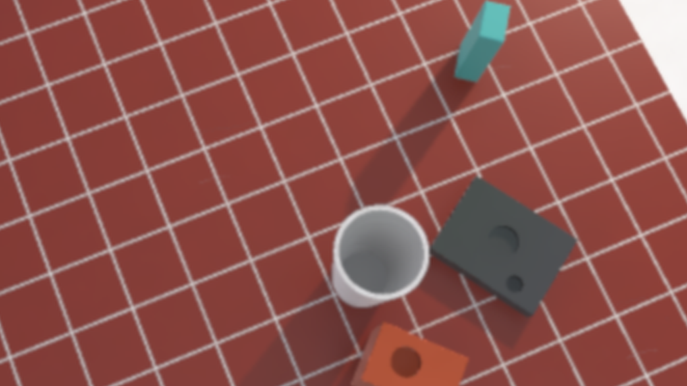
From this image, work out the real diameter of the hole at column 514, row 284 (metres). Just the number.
0.014

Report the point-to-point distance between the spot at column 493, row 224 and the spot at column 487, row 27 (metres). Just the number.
0.156

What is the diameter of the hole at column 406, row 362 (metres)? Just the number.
0.022

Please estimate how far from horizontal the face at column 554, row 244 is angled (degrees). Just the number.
0

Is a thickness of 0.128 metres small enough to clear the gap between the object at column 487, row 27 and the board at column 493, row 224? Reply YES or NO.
NO

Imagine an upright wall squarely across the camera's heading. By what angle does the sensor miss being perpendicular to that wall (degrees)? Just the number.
16

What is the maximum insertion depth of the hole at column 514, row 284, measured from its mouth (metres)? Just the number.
0.007

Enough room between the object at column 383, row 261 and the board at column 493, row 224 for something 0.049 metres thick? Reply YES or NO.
NO

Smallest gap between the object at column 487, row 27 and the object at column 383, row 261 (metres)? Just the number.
0.160

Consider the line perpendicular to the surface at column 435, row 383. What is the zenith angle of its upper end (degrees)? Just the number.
0

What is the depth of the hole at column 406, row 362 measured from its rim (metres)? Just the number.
0.009

